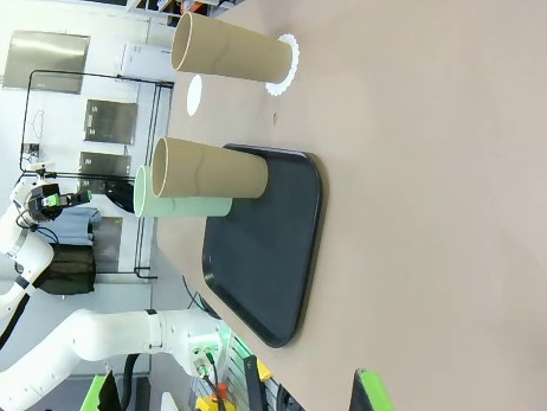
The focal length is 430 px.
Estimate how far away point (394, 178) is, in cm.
39.2
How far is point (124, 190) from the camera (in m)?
4.23
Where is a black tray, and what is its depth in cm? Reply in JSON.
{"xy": [257, 257], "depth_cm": 64.8}
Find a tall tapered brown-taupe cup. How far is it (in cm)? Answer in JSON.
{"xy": [210, 45], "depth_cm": 50.4}
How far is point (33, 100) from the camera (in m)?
3.68
